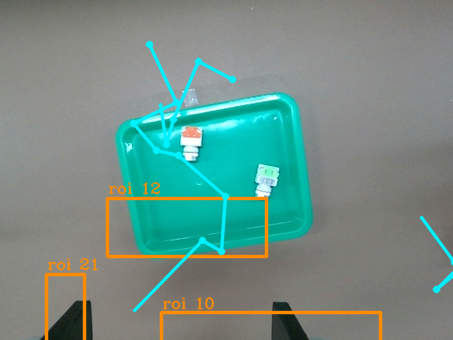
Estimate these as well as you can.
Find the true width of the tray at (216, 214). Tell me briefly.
The width across the tray at (216, 214) works out to 33.2 cm.

